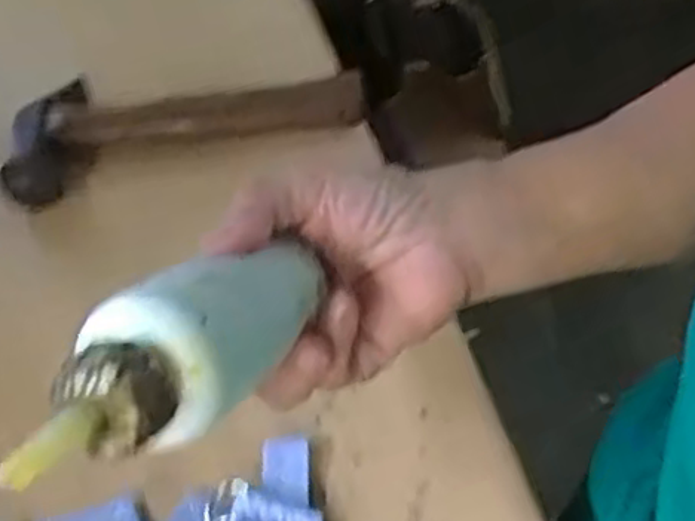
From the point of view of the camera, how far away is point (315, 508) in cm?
37.9

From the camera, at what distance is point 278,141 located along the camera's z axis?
1.789ft

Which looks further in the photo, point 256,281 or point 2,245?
point 2,245

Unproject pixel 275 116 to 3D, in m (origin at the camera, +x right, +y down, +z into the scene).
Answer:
(-0.042, -0.084, 0.542)

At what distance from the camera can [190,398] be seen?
24.0 centimetres

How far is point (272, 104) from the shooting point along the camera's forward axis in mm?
541

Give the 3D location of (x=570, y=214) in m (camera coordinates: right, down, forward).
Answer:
(0.084, -0.017, 0.341)

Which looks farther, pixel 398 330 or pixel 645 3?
pixel 645 3

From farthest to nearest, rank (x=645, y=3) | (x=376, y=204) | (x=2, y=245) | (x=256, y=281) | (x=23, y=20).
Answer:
(x=645, y=3) > (x=23, y=20) > (x=2, y=245) > (x=376, y=204) > (x=256, y=281)

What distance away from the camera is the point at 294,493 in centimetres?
37.8

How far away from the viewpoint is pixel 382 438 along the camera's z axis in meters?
0.401

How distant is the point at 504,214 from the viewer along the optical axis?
331 millimetres

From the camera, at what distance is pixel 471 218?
326 mm

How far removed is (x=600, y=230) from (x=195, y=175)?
0.843 feet

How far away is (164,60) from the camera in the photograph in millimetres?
1079

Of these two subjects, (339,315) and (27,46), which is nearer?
(339,315)

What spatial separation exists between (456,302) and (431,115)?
978mm

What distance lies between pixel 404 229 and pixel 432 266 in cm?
1.7

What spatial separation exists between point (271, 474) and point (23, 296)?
18.7cm

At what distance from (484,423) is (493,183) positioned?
0.126 metres

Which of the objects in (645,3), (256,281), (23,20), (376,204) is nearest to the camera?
(256,281)

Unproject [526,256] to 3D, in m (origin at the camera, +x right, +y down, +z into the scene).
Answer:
(0.066, -0.001, 0.333)

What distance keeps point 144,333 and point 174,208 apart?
28.3 cm
